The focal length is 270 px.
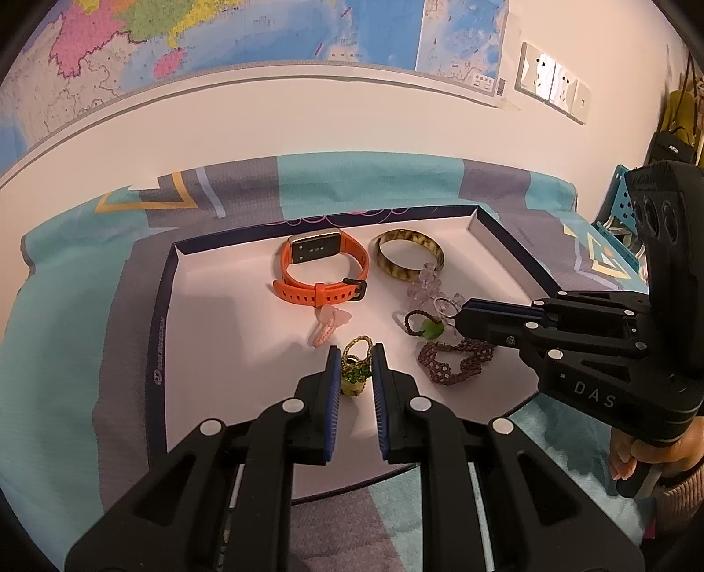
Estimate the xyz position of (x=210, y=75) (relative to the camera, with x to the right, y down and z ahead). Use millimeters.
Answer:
(-147, -213, 184)

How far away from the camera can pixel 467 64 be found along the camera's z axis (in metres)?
0.242

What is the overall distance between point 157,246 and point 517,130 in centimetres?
52.1

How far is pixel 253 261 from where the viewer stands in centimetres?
20.9

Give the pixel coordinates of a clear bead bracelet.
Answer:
(424, 288)

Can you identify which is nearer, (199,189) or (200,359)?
(200,359)

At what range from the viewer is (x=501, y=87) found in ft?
0.887

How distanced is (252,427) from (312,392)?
2.7 centimetres

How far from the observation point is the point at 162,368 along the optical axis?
118mm

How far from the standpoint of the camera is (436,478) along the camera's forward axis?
0.049m

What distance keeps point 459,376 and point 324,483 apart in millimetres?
101

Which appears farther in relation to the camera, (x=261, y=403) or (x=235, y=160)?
(x=235, y=160)

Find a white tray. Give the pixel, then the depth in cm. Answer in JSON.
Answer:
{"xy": [211, 334], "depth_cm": 16.0}

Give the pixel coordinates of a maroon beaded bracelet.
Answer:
(453, 362)

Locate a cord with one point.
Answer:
(427, 328)

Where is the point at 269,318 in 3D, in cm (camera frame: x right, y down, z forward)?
(-5.7, 2.3, 17.4)

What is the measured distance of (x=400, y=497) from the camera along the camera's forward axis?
10.5cm

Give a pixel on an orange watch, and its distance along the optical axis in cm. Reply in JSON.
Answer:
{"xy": [320, 273], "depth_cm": 20.8}

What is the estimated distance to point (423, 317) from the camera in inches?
7.34

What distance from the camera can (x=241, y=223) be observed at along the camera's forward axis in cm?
26.4

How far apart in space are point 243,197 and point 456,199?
29.1 cm

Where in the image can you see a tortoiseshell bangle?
[408, 258]

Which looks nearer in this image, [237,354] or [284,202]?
[237,354]
